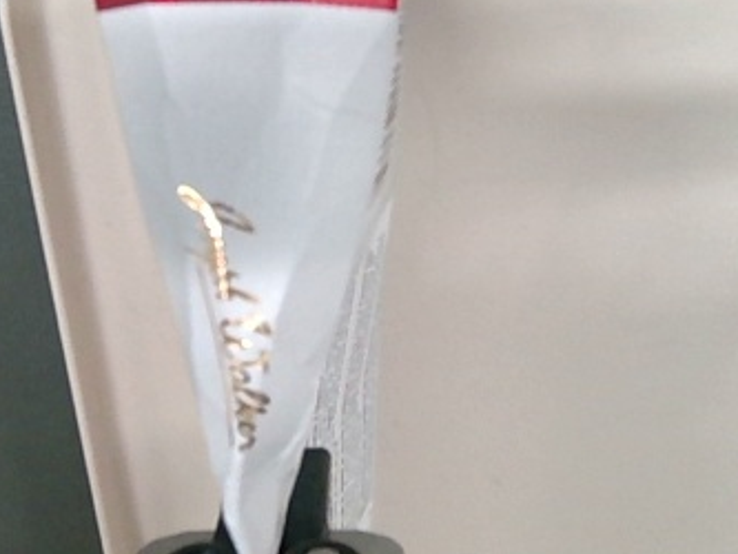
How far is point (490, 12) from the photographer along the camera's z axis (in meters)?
0.263

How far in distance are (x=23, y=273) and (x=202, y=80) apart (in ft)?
0.588

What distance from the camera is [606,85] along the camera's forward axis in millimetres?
273

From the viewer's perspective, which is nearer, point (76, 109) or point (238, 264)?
point (238, 264)

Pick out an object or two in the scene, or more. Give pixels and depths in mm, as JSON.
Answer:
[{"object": "red cookie box", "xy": [251, 125], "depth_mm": 119}, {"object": "tray", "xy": [688, 227], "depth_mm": 288}]

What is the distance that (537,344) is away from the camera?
0.293 meters

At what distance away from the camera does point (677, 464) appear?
0.311 m

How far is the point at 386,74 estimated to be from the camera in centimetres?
12.5

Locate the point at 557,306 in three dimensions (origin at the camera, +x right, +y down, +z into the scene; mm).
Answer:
(62, 9, 290)

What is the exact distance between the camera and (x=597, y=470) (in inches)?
12.11

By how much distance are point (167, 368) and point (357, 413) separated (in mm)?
68

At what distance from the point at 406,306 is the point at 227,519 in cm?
16.3

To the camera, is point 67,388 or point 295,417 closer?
point 295,417

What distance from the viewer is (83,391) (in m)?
0.274

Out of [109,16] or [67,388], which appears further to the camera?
[67,388]

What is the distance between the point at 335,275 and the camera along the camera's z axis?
12.7 cm

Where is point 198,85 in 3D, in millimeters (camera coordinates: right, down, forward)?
(-24, -27, 117)

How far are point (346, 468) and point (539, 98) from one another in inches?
5.08
